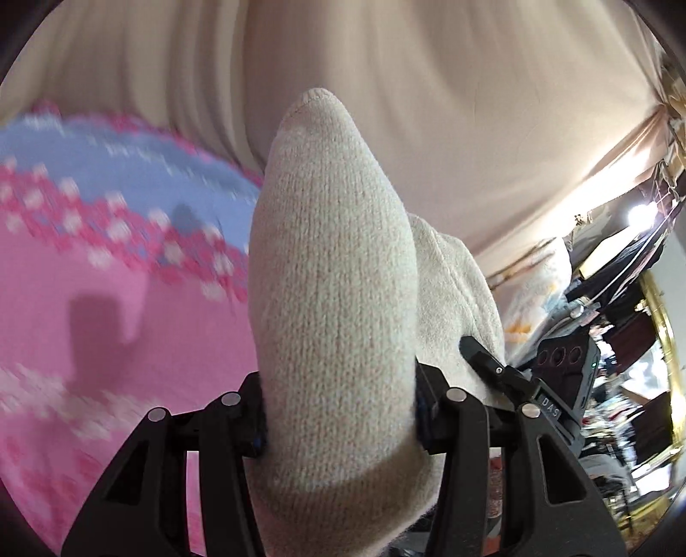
1. What is the distance between the camera and the beige curtain near (428, 107)? Tell me briefly. Don't guess: give NOT_FOUND if it isn't shown.
Along the camera's viewing axis, the beige curtain near (428, 107) is 0.369 metres out.
2. cream knitted garment visible? Reply YES or NO.
YES
3. what depth is the point at (339, 238) at
Tell me briefly.
The range from the camera to the point at (339, 238) is 0.099 metres.
4. I'd like the distance from the camera to the point at (395, 283). Tell me briefly.
Seen from the camera, the point at (395, 283) lies at a depth of 0.101 metres.
